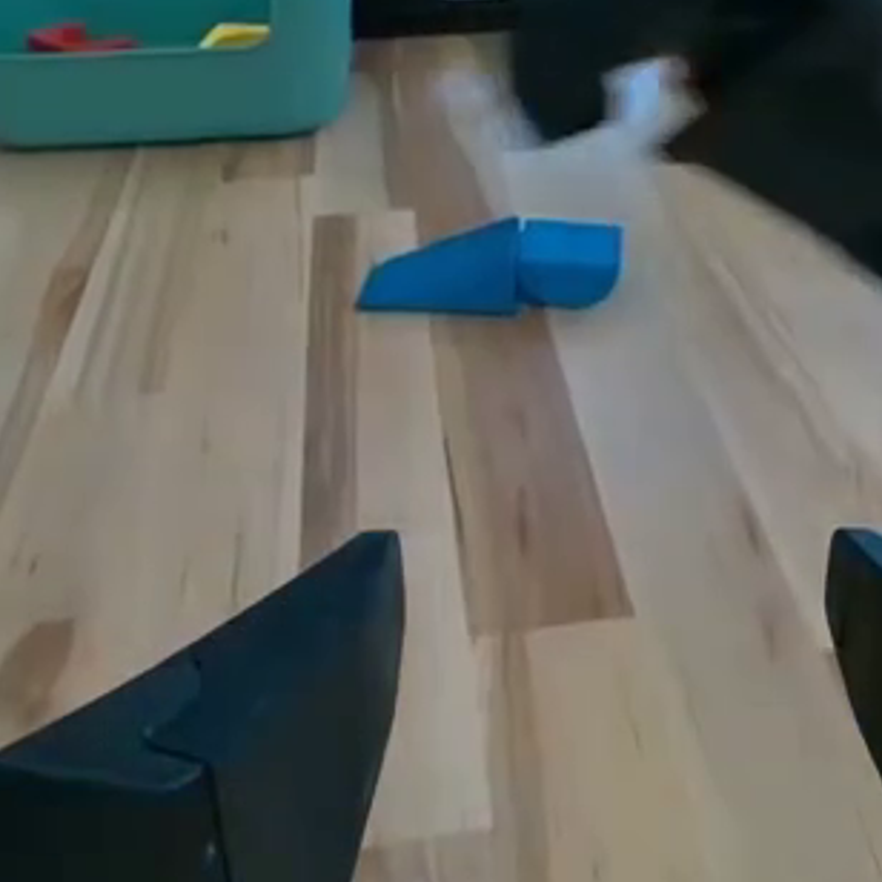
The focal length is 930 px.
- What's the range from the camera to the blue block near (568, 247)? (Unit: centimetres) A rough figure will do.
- 34cm
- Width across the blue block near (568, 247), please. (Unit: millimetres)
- 36mm
